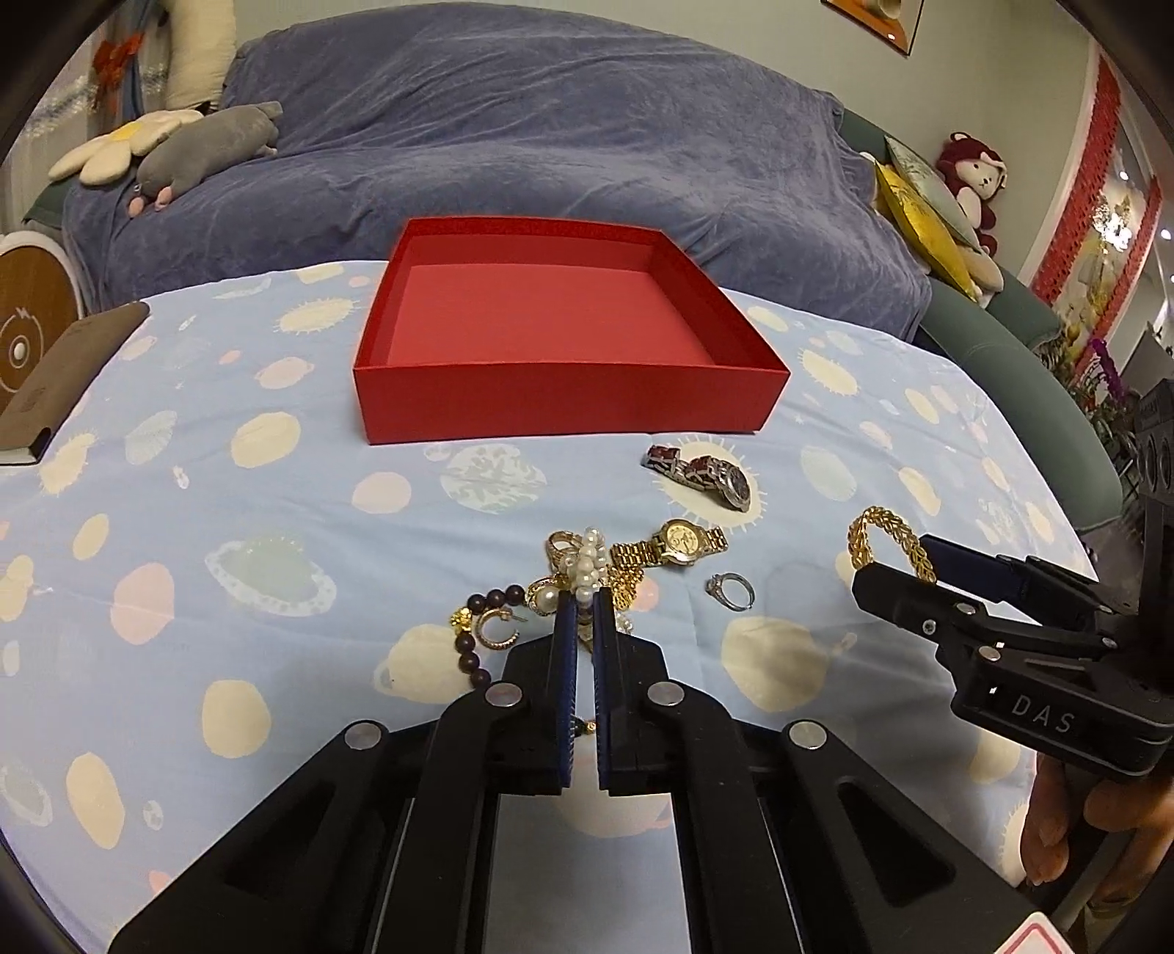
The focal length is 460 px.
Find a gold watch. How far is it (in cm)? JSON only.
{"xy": [679, 541], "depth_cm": 20.4}
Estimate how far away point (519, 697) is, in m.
0.07
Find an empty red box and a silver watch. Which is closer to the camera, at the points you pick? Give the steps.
Empty red box: at (544, 323), depth ≈ 32.3 cm
Silver watch: at (709, 474), depth ≈ 23.1 cm
Compare the depths: 23.1 < 32.3
Closer to the camera: silver watch
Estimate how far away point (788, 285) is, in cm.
84.8
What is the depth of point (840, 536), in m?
0.24
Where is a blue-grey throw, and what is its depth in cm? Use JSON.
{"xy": [514, 133], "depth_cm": 83.6}
